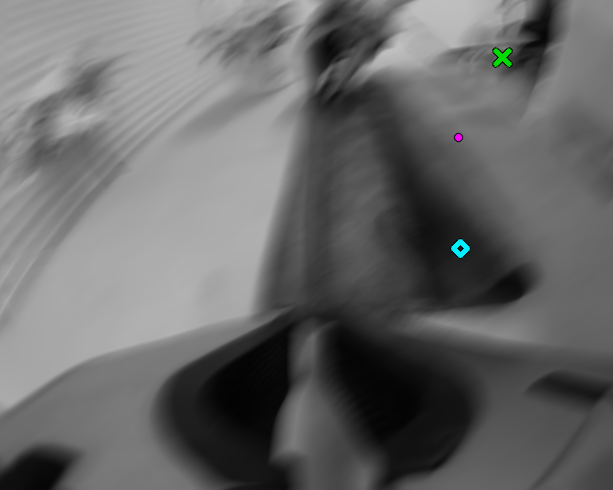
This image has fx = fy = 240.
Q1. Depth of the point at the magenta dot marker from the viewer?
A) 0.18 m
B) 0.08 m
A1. A

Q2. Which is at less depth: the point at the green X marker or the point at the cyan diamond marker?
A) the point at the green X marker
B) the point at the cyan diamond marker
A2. B

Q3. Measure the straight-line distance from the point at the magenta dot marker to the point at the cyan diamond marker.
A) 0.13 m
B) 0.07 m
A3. A

